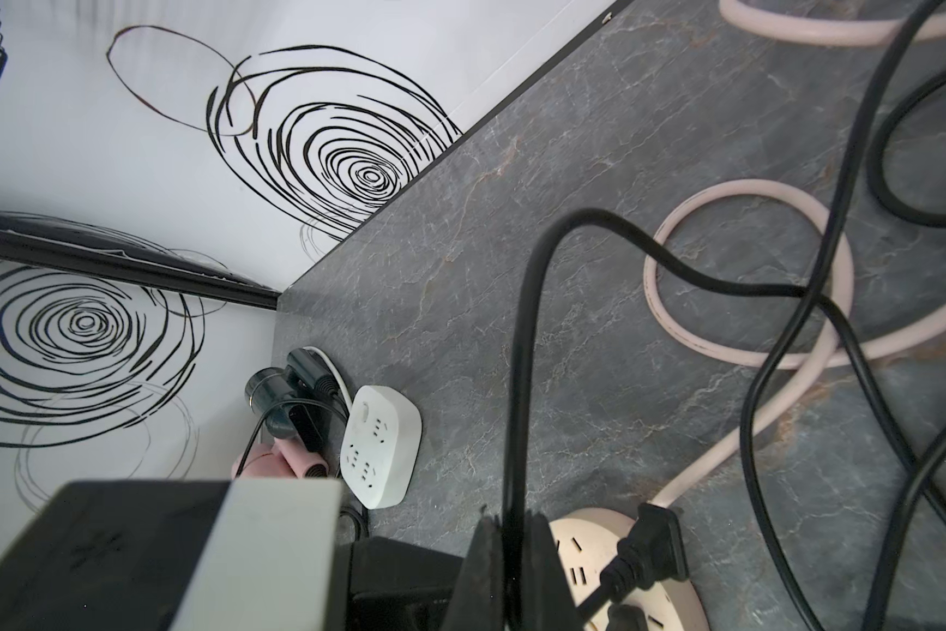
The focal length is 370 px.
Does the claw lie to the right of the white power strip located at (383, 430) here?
yes
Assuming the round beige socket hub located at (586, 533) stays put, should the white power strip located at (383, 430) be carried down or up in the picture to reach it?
down
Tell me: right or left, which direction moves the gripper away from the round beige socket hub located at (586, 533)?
left
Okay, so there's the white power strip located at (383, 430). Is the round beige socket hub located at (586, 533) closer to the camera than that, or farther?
closer
